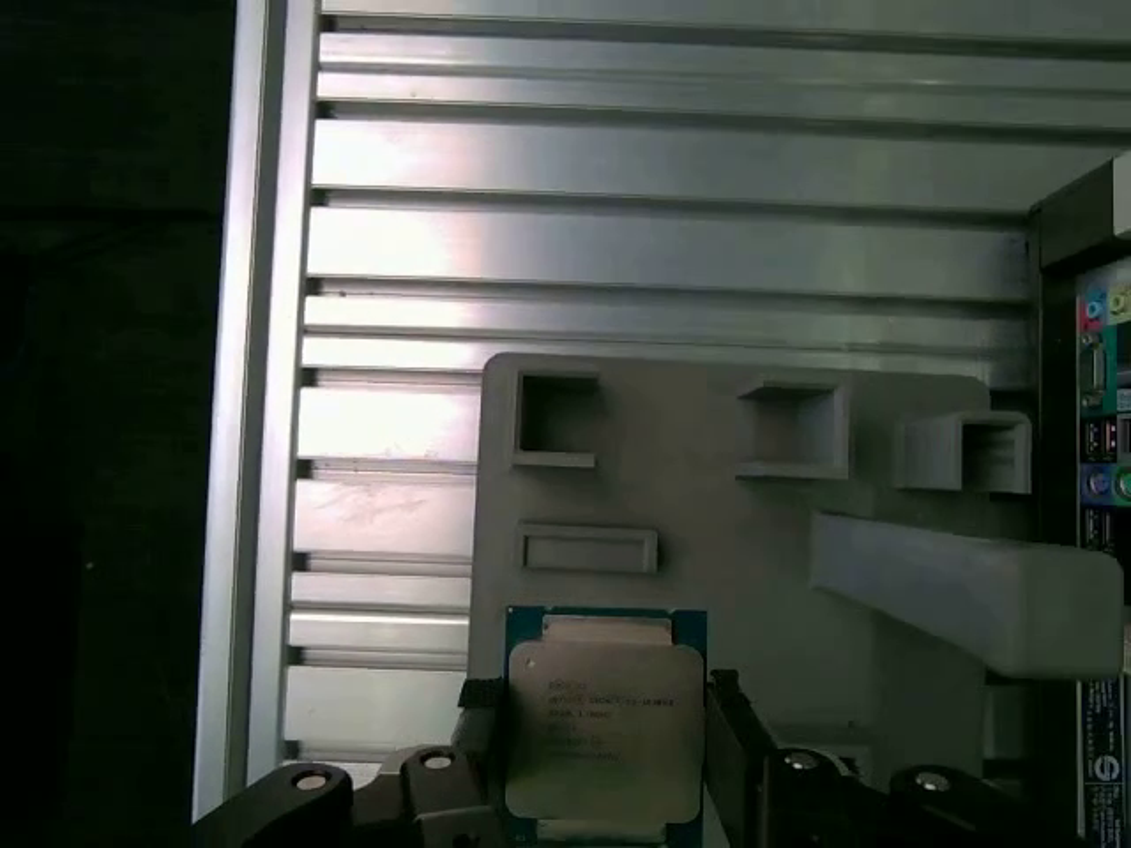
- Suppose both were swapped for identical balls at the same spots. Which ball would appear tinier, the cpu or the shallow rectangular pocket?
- the shallow rectangular pocket
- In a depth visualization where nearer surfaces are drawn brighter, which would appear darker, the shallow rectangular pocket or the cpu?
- the shallow rectangular pocket
